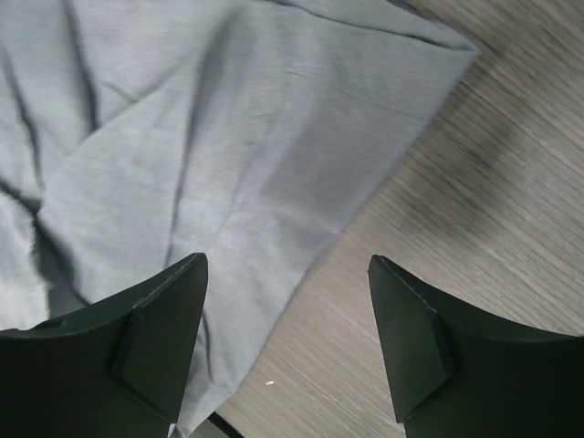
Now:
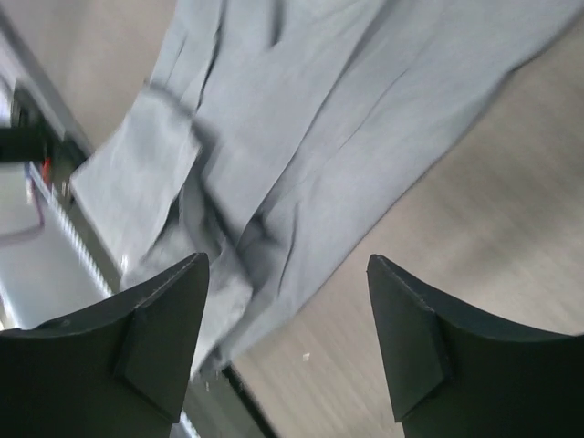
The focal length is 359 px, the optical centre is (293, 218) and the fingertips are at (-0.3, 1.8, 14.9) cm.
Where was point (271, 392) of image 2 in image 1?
[245, 418]
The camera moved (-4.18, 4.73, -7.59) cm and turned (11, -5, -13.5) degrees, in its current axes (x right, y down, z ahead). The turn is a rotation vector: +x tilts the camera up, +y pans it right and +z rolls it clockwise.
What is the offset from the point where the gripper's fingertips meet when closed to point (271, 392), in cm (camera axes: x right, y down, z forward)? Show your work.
In image 1: (245, 418)
Lens distortion: small
Without the rotation = (245, 418) rotated by (-11, 5, 13.5) degrees = (213, 500)
Parallax in y = 500 - 392 = 108 px
Pixels from centre = 500 - 218 = 282 px
Depth = (focal length · move down - pixels from centre · move ahead) / parallax = (359 · 4.73 - 282 · (-7.59)) / 108 = (1698.07 - (-2140.38)) / 108 = 3838.45 / 108 = 35.5 cm
Right of the camera ≈ -2.2 cm
Down from the camera ≈ 17.5 cm
Offset = (right, down, depth) - fingertips = (-2.2, 17.5, 35.5) - (-0.3, 1.8, 14.9) = (-1.9, 15.7, 20.6) cm
Would closing now pinch that exact spot? no
